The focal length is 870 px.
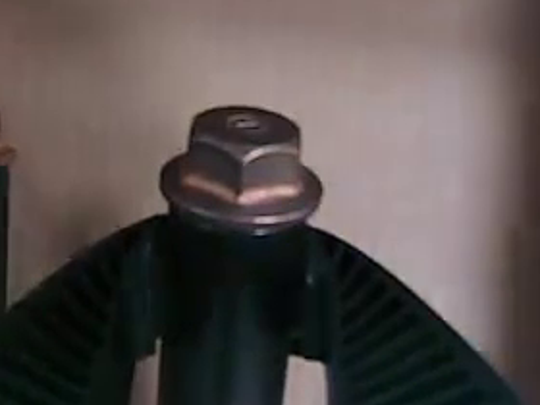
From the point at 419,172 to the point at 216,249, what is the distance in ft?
0.189

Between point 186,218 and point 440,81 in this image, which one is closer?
point 186,218

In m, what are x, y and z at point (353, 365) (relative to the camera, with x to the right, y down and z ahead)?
(0.009, 0.018, 0.100)

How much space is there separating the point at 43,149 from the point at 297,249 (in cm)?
5.6

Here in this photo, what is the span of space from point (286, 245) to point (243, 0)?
5.4 centimetres

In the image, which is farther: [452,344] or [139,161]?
[139,161]

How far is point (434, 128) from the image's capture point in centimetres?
16.0

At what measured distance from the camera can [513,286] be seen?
0.166m

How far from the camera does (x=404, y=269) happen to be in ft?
0.535

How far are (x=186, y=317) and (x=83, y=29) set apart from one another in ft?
0.189

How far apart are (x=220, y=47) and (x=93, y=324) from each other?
2.53 inches

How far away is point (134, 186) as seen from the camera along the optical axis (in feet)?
0.508

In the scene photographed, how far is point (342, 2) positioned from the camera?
0.155 m

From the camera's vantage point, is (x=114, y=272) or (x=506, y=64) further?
(x=506, y=64)

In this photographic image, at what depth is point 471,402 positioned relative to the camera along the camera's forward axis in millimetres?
95

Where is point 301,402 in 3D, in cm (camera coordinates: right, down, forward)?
(0.6, 3.6, 16.5)

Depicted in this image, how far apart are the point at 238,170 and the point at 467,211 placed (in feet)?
0.211

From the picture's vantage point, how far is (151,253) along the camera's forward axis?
122 mm

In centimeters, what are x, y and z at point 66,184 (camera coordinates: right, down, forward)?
(-3.6, -0.3, 15.3)

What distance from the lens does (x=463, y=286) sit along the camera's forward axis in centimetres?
16.5

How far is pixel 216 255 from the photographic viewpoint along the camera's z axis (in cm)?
11.7
